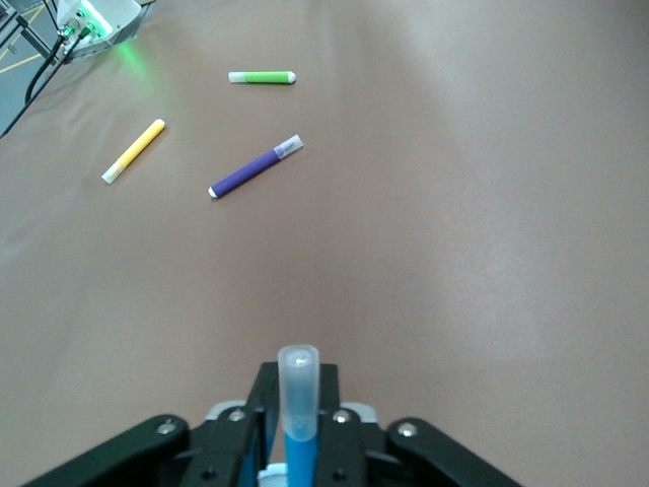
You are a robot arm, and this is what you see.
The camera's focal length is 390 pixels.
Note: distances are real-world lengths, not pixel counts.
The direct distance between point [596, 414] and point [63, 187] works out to 29.6 inches.
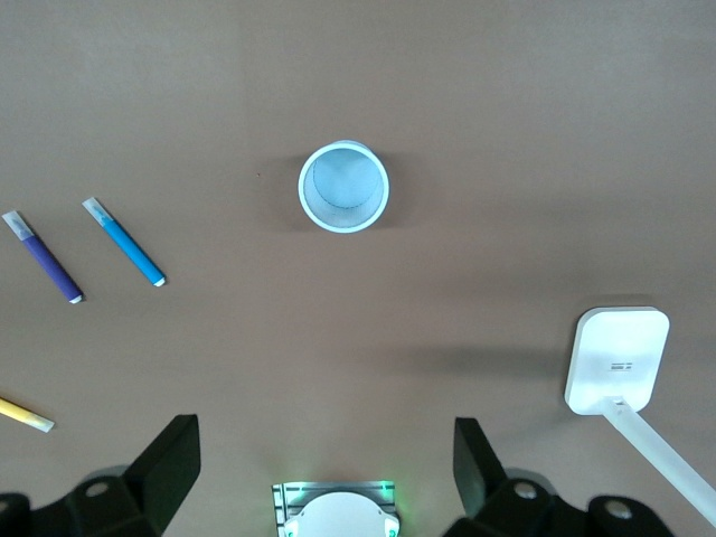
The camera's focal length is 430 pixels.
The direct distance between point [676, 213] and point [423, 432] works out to 17.9 inches.
